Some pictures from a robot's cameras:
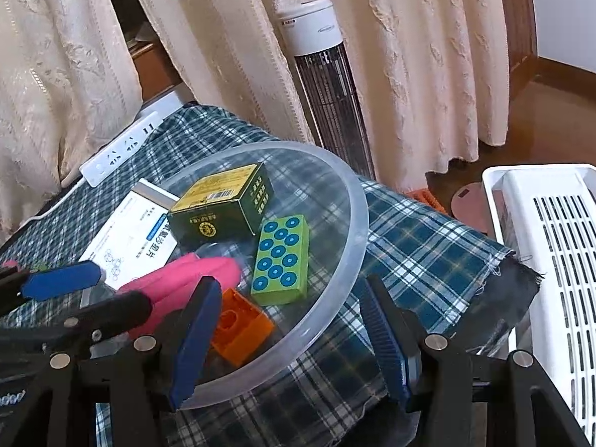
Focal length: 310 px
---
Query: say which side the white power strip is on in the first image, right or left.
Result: left
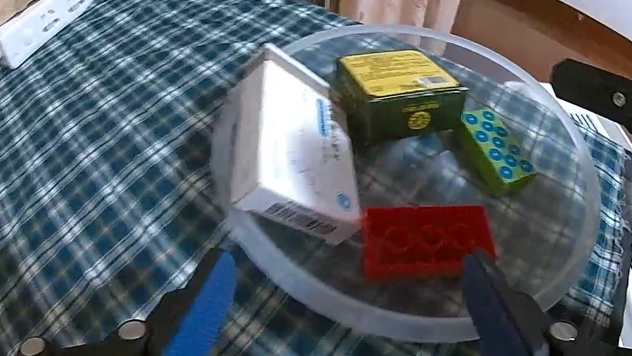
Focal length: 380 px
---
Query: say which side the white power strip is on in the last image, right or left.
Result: left
